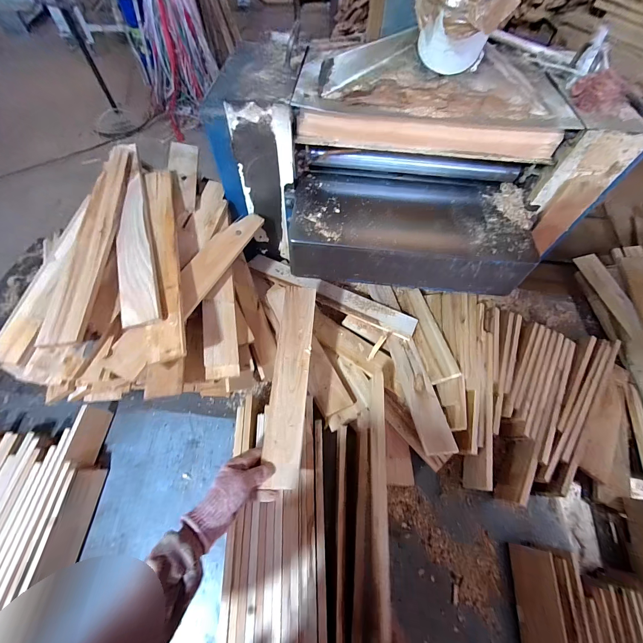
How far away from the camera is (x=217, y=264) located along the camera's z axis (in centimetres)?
65.3

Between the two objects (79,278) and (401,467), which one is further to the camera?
(401,467)

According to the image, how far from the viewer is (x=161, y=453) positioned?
0.641 meters

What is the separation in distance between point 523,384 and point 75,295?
37.40 inches

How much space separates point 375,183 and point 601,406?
750mm

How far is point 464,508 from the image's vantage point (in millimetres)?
605

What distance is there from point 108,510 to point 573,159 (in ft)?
3.844

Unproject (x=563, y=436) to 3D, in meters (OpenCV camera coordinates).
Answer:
(0.512, 0.244, 0.616)

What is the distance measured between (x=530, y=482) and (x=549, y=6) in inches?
76.46

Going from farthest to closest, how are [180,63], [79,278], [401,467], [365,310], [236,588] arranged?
[180,63] > [365,310] > [401,467] > [79,278] > [236,588]

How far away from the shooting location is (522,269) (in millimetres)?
620

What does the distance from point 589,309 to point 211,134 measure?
1105 millimetres

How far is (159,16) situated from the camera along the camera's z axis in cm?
191.6

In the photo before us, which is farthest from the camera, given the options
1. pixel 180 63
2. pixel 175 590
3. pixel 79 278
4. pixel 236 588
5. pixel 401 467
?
pixel 180 63

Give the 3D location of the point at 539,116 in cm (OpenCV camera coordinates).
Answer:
(41.5, -39.1, 55.3)

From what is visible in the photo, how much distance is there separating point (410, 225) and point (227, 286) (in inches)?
17.10

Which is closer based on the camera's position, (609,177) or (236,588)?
(236,588)

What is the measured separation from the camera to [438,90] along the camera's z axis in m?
0.533

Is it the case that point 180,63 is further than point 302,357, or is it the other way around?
point 180,63

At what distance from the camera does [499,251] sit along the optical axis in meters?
0.610

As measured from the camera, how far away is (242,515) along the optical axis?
0.529m

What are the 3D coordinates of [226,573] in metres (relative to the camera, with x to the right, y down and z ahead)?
(-0.160, 0.426, 0.490)

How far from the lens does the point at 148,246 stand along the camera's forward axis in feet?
1.954
